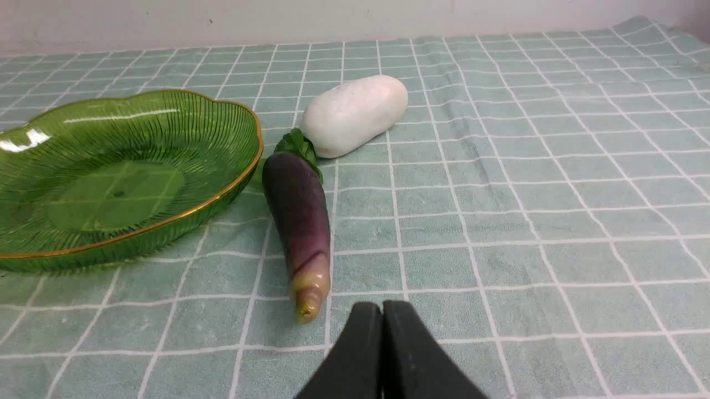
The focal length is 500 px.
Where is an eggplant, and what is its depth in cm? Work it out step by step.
Location: (302, 221)
Edge pixels: (281, 241), (329, 228)
Size in pixels = sqrt((329 - 281)^2 + (241 - 228)^2) = 50 px
Actual size ≈ 3.2 cm
Distance = focal length * actual size / size in pixels = 500 * 3.2 / 50 = 32.0 cm
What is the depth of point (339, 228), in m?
0.373
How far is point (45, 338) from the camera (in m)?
0.297
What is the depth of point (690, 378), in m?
0.260
